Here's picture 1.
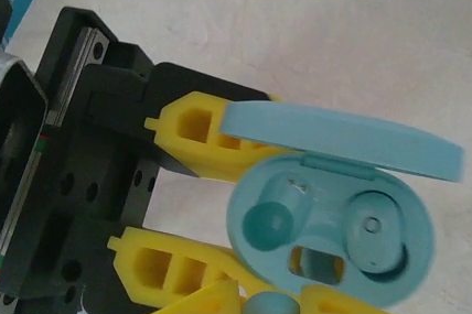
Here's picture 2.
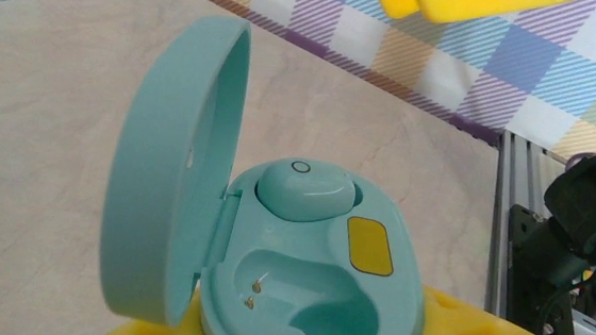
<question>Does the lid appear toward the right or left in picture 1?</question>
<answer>right</answer>
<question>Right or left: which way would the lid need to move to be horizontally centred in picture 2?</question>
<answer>right</answer>
